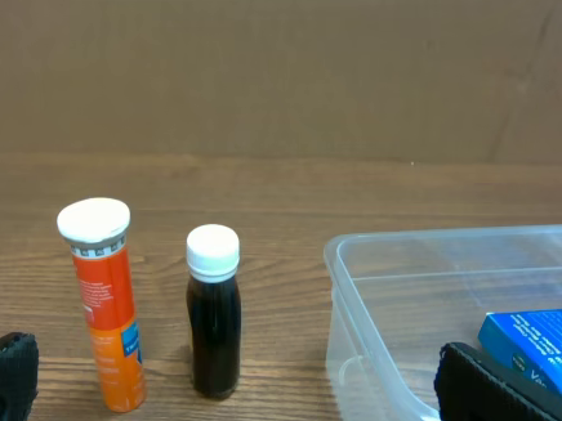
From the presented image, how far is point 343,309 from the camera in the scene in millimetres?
226

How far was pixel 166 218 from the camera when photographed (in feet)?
1.497

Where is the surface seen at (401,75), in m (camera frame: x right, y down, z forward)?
(0.158, -0.179, 0.572)

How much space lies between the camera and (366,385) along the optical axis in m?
0.241

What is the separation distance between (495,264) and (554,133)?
43.9 cm

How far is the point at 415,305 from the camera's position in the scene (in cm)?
31.0

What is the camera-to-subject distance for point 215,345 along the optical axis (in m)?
0.244

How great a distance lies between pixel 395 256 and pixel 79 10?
0.480m

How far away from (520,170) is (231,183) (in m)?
0.418

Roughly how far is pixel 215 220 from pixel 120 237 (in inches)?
10.33

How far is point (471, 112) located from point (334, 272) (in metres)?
0.467

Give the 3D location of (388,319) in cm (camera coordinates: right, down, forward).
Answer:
(7.8, 8.0, 31.6)

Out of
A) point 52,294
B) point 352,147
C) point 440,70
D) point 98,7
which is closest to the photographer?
point 52,294

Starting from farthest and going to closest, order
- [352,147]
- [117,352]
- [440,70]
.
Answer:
[352,147]
[440,70]
[117,352]

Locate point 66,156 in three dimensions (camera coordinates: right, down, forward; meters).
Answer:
(-0.312, -0.079, 0.578)

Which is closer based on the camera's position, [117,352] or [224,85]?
[117,352]

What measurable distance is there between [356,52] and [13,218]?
1.512ft

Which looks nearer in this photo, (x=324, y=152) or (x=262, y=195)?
(x=262, y=195)

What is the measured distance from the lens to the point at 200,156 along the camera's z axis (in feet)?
1.991

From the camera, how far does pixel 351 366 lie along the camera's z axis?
0.266 m

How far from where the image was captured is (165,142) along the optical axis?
0.598 metres

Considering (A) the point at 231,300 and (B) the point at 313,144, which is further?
(B) the point at 313,144

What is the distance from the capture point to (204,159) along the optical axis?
23.56 inches
